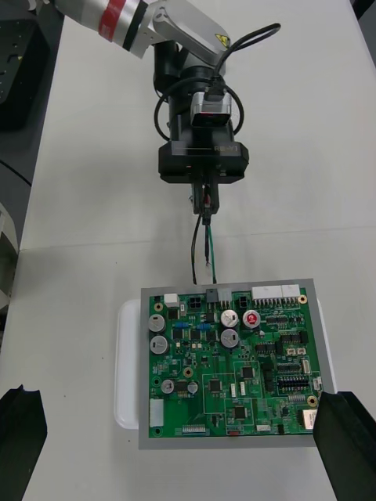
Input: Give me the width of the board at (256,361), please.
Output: 16.9 cm
